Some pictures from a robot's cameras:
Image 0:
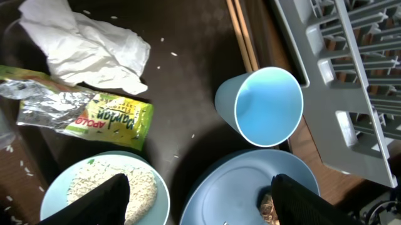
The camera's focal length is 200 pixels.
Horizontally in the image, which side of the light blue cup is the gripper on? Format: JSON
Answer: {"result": "left"}
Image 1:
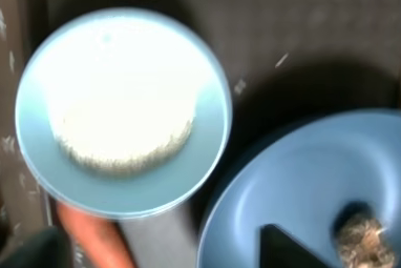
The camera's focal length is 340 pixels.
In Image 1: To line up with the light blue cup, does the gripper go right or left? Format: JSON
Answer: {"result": "left"}
